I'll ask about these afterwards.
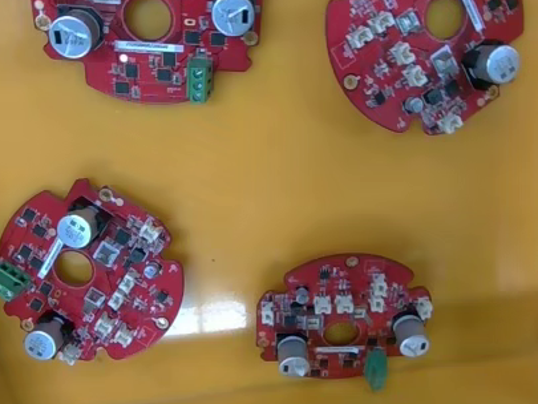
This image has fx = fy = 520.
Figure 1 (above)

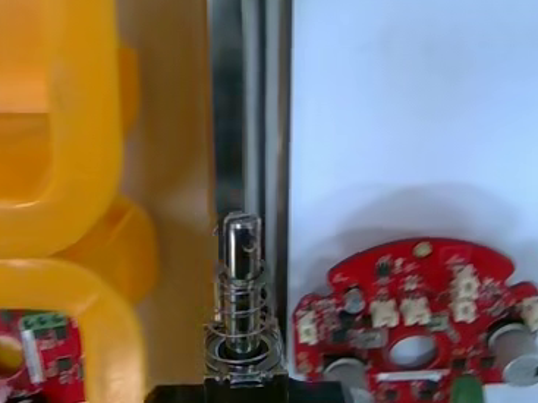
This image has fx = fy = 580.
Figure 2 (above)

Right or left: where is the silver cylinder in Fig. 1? left
